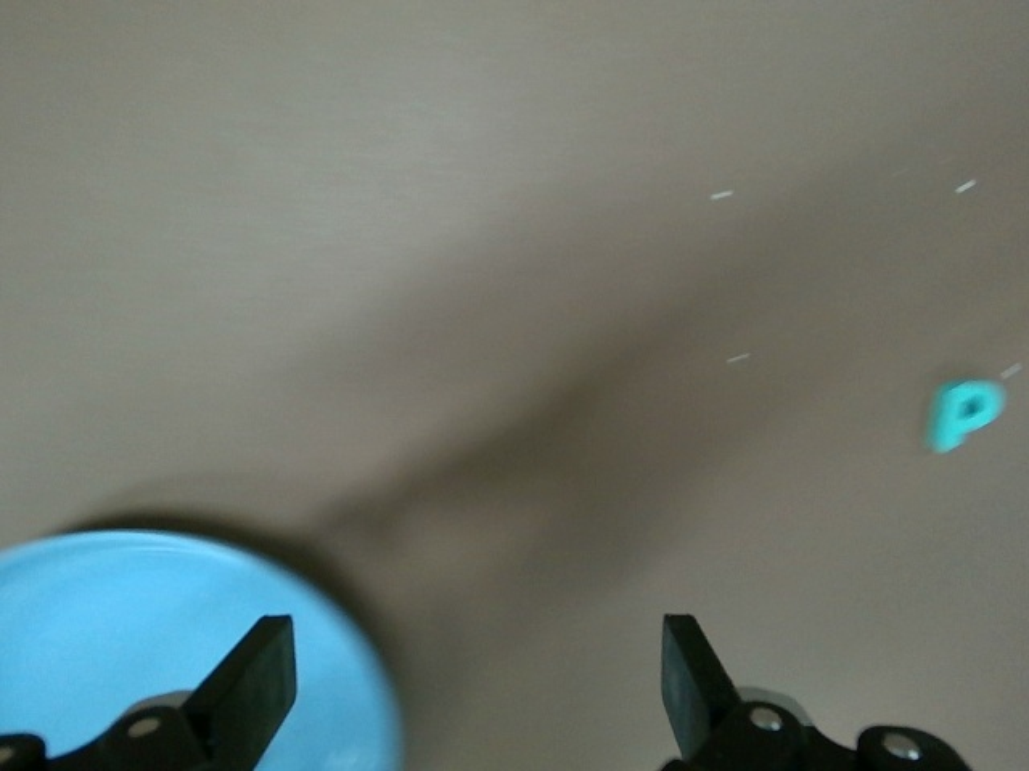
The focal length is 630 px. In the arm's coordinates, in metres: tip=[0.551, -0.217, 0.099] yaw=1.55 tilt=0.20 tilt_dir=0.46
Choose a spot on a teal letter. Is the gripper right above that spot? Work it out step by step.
Teal letter: pixel (967, 405)
Spot straight below the gripper: (471, 473)
Error right in the picture ≈ 0.228 m
Error up in the picture ≈ 0.019 m
Picture right, in the arm's axes = (cos(yaw), sin(yaw)) = (cos(1.55), sin(1.55)) = (0.021, 1.000)
Picture up, in the arm's axes = (-sin(yaw), cos(yaw)) = (-1.000, 0.021)
Move = error right * picture right + error up * picture up = 0.228 * (0.021, 1.000) + 0.019 * (-1.000, 0.021) = (-0.014, 0.228) m
Goal = tip + move = (0.551, -0.217) + (-0.014, 0.228) = (0.537, 0.011) m
Length of the move = sqrt((-0.014)^2 + 0.228^2) = 0.228 m
Lined up (within 0.02 m)? 0.228 >= 0.02, so no
